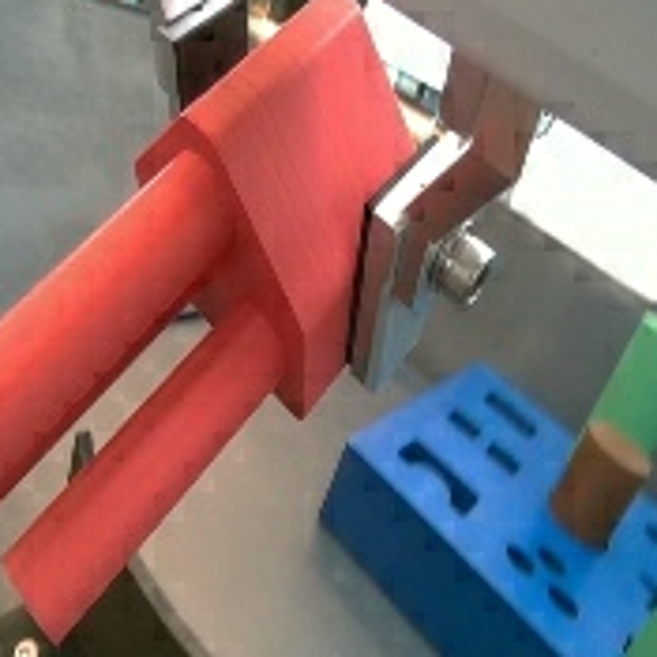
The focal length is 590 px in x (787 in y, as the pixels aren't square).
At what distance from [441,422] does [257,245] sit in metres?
0.343

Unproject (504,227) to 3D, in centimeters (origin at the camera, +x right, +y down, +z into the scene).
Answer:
(16.3, -7.0, 57.3)

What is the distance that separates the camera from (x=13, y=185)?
38.2 centimetres

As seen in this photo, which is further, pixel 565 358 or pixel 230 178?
pixel 565 358

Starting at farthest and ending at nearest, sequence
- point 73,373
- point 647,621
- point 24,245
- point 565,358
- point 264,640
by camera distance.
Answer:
point 565,358, point 24,245, point 647,621, point 264,640, point 73,373

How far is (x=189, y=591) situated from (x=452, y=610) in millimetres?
149

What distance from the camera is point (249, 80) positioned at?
0.366ft

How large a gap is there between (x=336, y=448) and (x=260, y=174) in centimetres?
35.5

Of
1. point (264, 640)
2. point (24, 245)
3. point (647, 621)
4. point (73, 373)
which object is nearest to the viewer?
point (73, 373)

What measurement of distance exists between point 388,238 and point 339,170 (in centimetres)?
1.7

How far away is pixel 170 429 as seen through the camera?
111mm

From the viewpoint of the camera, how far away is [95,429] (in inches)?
13.72

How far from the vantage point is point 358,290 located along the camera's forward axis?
0.406 ft

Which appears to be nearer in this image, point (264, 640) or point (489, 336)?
point (264, 640)

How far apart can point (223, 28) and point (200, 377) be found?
68mm

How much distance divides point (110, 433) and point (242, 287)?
0.867 feet

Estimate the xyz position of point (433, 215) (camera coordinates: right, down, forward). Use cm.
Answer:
(1.9, -1.5, 10.9)

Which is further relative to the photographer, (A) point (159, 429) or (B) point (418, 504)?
(B) point (418, 504)

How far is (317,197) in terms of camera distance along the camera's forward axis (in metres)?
0.116

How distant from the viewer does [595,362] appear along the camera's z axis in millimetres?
537

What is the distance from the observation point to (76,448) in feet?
0.743

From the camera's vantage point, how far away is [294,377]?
0.412 ft

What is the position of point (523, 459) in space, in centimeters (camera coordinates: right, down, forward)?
(14.3, 7.3, 44.7)
